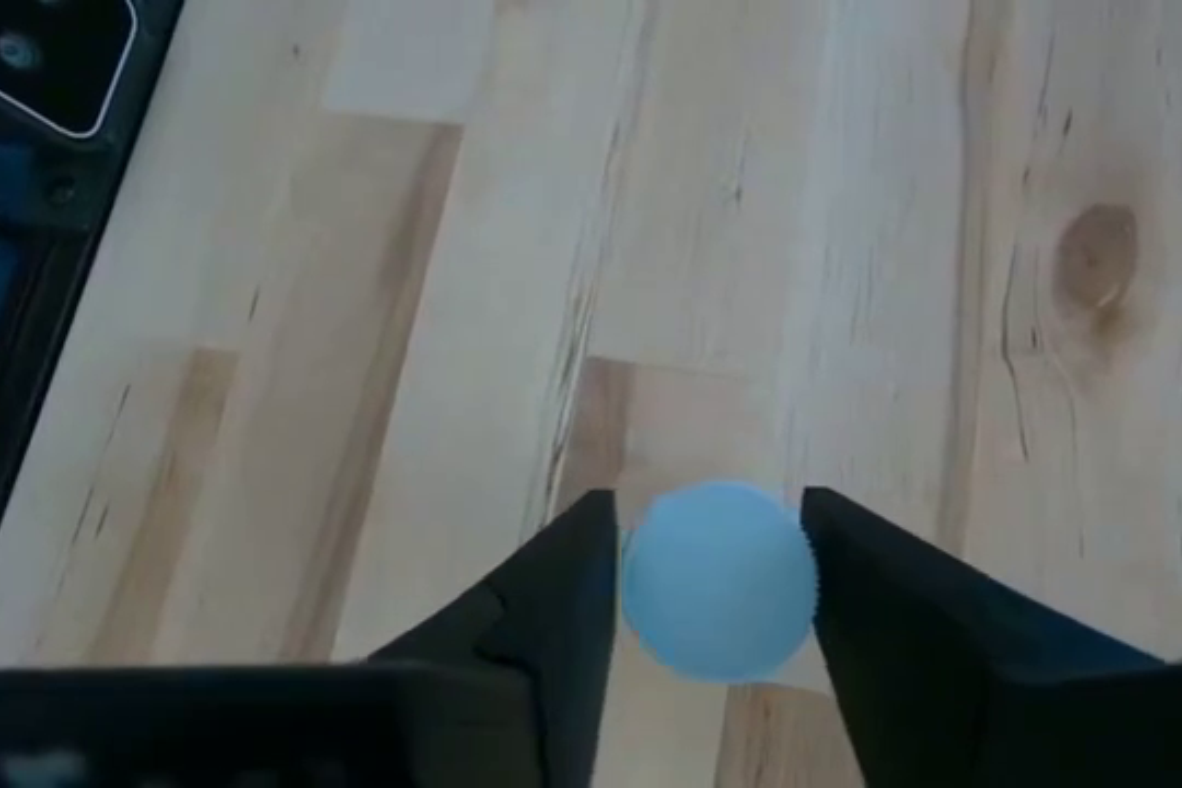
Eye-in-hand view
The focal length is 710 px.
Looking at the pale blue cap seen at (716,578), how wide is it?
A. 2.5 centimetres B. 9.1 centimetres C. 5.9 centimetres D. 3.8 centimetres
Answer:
A.
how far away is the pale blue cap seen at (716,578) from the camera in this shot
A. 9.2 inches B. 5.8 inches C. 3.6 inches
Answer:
C.
